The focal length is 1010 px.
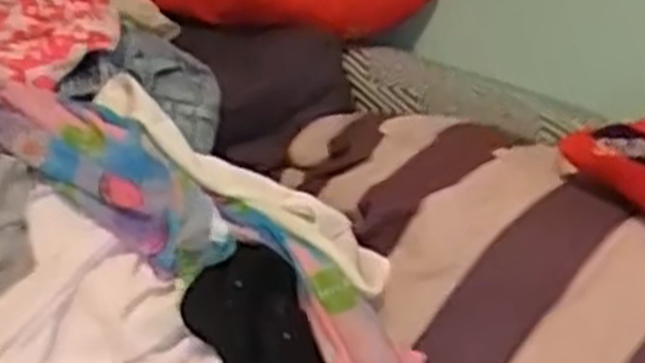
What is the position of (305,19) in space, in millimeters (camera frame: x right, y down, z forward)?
(-24, -230, 1418)

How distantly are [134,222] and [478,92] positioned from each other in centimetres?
63.3

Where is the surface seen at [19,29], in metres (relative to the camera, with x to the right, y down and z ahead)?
(-0.376, -0.188, 1.232)

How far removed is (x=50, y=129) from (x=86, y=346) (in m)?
0.207

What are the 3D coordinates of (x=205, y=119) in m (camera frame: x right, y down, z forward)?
(-0.148, -0.078, 1.270)

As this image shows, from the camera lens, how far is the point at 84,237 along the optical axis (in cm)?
87.2

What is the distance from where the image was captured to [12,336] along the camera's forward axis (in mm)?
827

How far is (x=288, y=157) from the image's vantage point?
127.2cm

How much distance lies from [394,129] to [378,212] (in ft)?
0.466

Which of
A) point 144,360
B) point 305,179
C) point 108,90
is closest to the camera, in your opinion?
point 144,360

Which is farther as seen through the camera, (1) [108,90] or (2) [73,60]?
(2) [73,60]

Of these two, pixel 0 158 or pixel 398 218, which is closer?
pixel 0 158

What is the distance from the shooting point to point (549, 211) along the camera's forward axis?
3.065ft

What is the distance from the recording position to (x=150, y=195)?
0.899 meters

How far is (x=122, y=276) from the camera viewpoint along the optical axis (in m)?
0.880

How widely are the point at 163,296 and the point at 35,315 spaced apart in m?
0.114

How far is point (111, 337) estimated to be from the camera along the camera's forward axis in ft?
2.789

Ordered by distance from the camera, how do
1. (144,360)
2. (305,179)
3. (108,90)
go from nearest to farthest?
1. (144,360)
2. (108,90)
3. (305,179)

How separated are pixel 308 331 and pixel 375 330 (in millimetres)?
59

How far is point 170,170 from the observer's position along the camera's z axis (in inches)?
36.54

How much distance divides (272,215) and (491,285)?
8.65 inches

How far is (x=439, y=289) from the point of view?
3.110 ft

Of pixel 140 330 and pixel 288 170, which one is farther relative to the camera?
pixel 288 170
